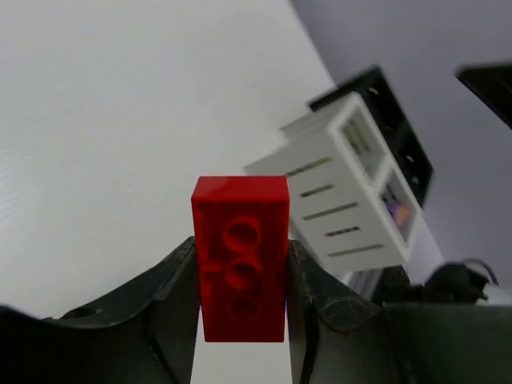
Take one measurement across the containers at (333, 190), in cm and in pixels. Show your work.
Real span ~ 22.5 cm
Endpoints: (296, 119), (375, 268)
Apparent span = sqrt((375 - 296)**2 + (268 - 119)**2) = 169 px
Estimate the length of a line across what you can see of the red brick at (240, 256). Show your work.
Real span ~ 6.4 cm
Endpoints: (240, 176), (240, 341)
Apparent span = 341 - 176 = 165 px
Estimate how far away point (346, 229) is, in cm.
43.6
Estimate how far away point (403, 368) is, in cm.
3.4
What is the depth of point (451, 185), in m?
0.74
